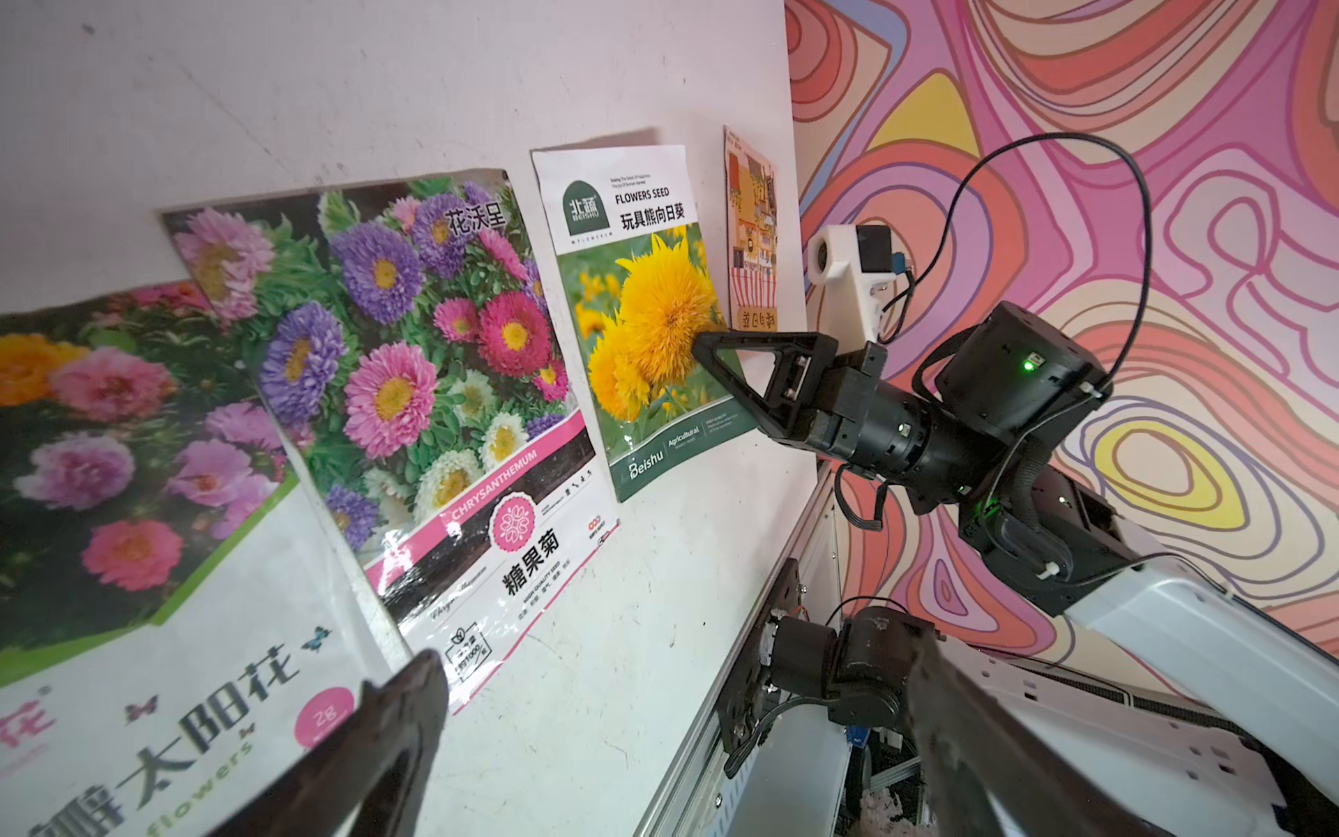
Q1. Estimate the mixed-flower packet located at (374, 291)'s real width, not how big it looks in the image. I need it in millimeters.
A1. That'd be about 107 mm.

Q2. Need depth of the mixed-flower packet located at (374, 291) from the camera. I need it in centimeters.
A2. Close to 15.4 cm.

